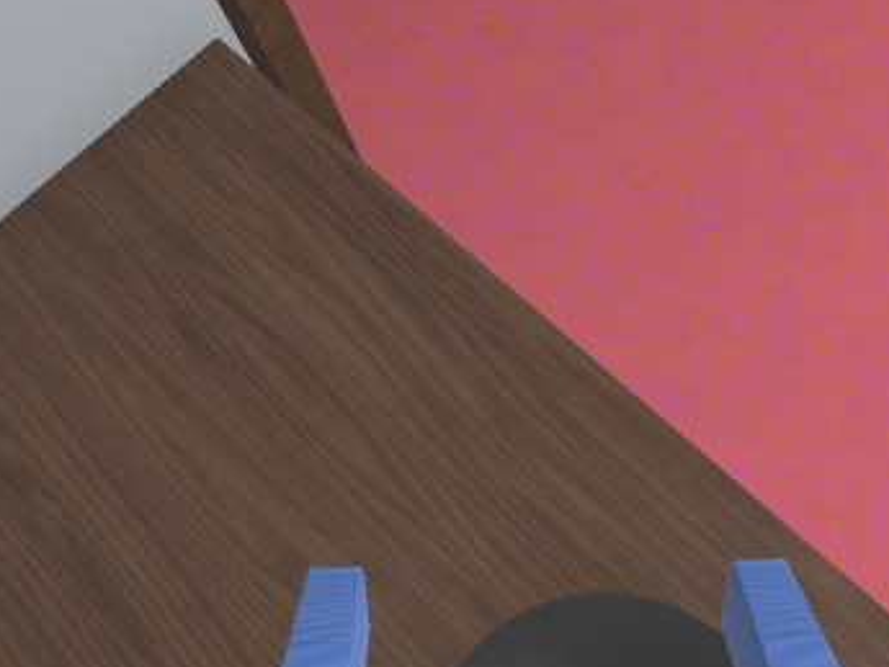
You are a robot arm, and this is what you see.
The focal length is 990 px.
lateral correction for the spot at pixel (73, 354) - Left.
the spot at pixel (307, 171) left/right of gripper - Left.
the spot at pixel (418, 292) L/R of the jaws - Left.
forward reach from the gripper tips to the spot at pixel (307, 171) - 42.2 centimetres.
distance from camera to the spot at pixel (73, 354) - 52.8 centimetres.
